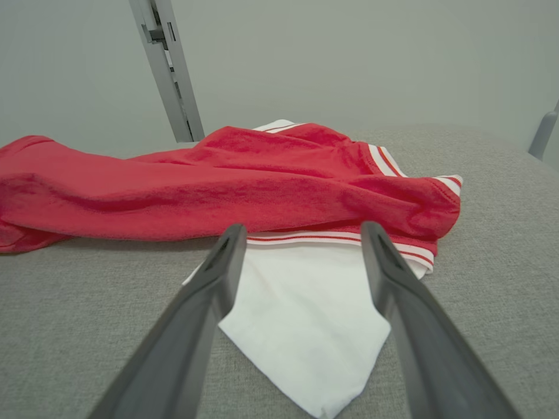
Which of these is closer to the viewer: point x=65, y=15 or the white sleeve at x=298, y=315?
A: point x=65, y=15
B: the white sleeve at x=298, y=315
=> B
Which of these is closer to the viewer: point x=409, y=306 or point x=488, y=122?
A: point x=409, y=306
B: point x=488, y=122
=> A
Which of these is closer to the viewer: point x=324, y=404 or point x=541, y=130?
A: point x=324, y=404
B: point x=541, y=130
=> A
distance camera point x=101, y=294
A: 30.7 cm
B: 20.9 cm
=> B
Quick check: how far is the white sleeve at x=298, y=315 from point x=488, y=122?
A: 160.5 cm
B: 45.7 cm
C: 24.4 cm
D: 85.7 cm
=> D
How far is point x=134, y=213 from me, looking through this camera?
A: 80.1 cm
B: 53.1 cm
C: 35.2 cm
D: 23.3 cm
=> D
